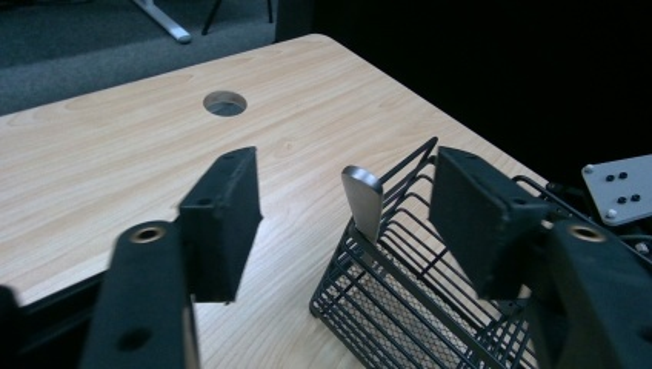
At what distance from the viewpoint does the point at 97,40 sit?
1507 mm

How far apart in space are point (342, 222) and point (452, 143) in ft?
0.693

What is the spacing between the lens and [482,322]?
27.4cm

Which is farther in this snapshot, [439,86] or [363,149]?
[439,86]

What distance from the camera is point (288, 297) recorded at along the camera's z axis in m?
0.258

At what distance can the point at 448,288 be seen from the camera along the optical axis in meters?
0.294

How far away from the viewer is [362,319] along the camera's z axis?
0.839 feet

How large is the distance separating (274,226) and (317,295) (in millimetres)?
85

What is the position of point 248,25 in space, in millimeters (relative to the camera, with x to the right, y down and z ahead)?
(-438, -898, 1871)

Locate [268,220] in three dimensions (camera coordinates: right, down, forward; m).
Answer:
(-0.052, 0.032, 0.300)

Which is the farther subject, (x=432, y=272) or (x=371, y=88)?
(x=371, y=88)

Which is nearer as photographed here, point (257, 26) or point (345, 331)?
point (345, 331)

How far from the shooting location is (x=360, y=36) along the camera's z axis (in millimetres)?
1346

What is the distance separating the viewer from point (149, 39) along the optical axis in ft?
5.226

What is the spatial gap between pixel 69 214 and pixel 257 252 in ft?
0.500

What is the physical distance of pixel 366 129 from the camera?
41.5 centimetres

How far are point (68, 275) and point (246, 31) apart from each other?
1.837 meters

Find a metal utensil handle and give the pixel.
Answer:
(362, 200)
